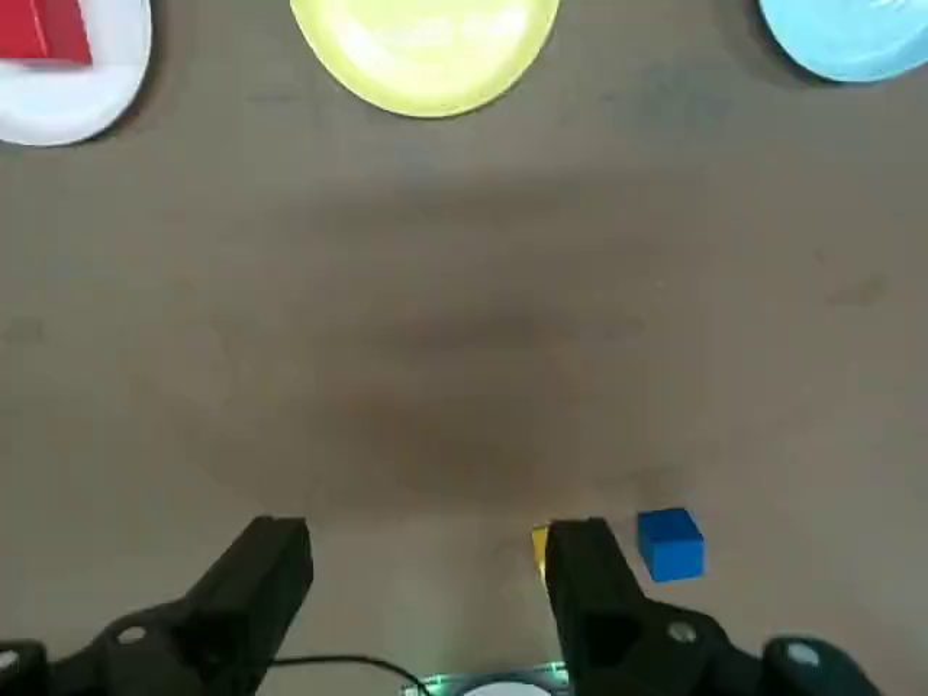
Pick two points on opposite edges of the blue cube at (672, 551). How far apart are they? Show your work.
Real size ≈ 6.7 cm
Edge pixels: (666, 509), (676, 579)
Size in the image = √((676 − 666)² + (579 − 509)²) = 71 px
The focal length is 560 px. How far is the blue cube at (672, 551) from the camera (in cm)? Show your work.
Distance = focal length × real size / size in the image = 560 × 6.7 / 71 = 52.8 cm
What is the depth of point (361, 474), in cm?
53.6
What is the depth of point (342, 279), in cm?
46.1
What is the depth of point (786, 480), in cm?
57.3
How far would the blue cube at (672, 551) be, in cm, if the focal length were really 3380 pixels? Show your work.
Distance = focal length × real size / size in the image = 3380 × 6.7 / 71 = 319.0 cm
